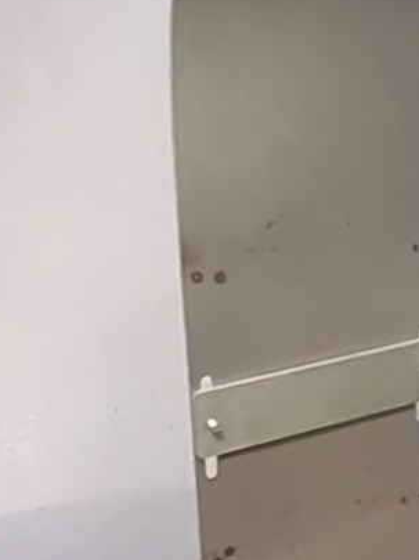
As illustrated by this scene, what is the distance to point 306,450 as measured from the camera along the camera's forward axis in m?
0.37

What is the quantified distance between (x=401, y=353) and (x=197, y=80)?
151 millimetres

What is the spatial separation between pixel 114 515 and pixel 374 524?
0.50 meters

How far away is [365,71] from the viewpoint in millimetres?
339

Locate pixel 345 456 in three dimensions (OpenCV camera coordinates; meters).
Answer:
(0.061, 0.080, 0.383)

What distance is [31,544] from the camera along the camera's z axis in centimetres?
83.4

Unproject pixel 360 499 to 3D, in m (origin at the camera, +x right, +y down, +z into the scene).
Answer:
(0.070, 0.102, 0.395)

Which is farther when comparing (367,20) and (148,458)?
(148,458)

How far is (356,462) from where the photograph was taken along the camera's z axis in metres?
0.39

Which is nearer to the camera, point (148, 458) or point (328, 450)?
point (328, 450)

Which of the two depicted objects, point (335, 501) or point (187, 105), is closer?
point (187, 105)

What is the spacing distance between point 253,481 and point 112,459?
47.9 cm

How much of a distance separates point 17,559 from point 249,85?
0.65 meters

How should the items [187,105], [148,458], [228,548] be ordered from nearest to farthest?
[187,105] → [228,548] → [148,458]

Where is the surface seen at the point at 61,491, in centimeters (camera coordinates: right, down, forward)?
(-14.2, 20.3, 82.1)

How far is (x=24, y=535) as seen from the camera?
0.83 m

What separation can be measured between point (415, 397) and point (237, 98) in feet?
0.52

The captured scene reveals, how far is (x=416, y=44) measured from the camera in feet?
1.11

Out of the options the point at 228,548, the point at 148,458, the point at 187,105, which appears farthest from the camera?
the point at 148,458

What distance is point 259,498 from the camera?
372 mm

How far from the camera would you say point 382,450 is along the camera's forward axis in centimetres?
39.0

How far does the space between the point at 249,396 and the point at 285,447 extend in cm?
3.5

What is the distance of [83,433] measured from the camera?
798mm
